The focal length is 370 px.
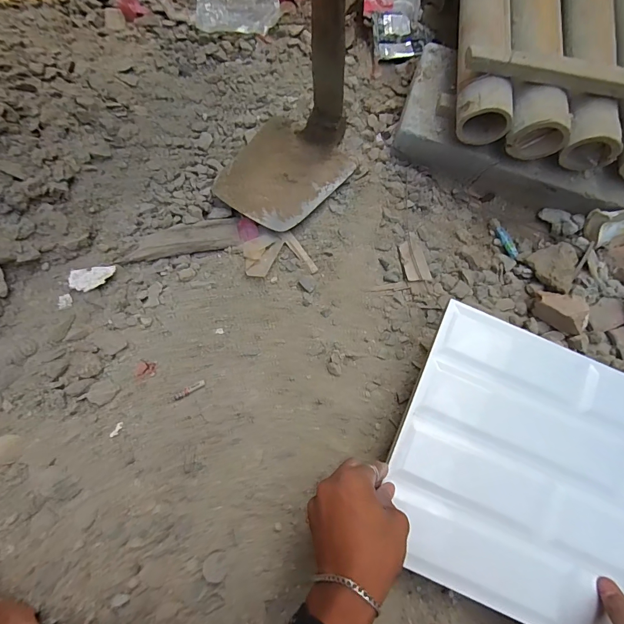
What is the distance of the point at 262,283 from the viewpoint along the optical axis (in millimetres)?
550

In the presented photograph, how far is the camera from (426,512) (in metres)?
0.409

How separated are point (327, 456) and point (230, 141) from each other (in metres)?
0.514

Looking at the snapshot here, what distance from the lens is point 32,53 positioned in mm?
536

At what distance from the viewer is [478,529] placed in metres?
0.403

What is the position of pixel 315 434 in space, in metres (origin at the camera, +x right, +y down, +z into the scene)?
(0.006, 0.158, 0.484)

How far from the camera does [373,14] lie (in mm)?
691

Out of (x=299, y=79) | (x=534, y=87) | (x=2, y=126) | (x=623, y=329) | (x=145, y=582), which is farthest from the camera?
(x=299, y=79)

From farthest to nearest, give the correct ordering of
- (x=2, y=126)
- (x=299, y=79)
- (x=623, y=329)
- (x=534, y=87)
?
1. (x=299, y=79)
2. (x=623, y=329)
3. (x=534, y=87)
4. (x=2, y=126)

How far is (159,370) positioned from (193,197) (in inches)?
10.64

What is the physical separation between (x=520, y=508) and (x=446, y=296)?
0.292 metres

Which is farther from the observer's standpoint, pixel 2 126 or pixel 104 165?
pixel 104 165

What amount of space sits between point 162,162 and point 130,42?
0.261 m

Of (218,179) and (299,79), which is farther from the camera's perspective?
(299,79)

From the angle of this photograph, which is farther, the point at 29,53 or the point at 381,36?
the point at 381,36

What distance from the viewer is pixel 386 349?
536 mm

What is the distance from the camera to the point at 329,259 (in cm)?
56.6

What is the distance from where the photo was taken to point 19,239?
0.441 metres

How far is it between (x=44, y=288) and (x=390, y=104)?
0.601m

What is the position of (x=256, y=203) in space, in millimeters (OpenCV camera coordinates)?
(-82, -165, 574)

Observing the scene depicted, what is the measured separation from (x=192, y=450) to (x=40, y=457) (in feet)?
0.495

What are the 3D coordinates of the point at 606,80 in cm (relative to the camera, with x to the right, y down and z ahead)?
(38.8, -30.4, 46.6)

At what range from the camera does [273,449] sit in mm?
470
